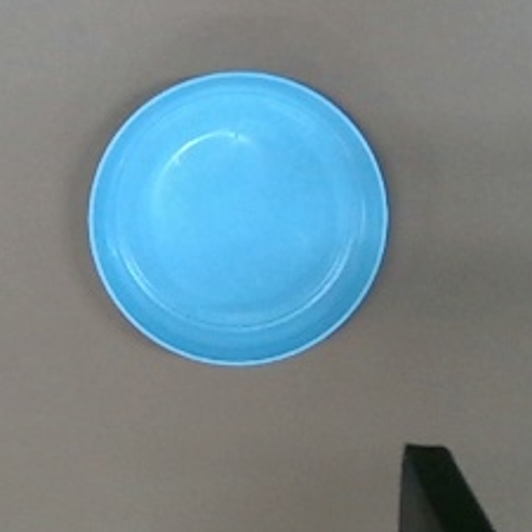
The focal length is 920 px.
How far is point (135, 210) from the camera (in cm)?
63.0
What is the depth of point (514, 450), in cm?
65.5
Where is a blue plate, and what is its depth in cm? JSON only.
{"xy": [241, 215], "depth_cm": 63.2}
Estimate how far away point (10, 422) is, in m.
0.653
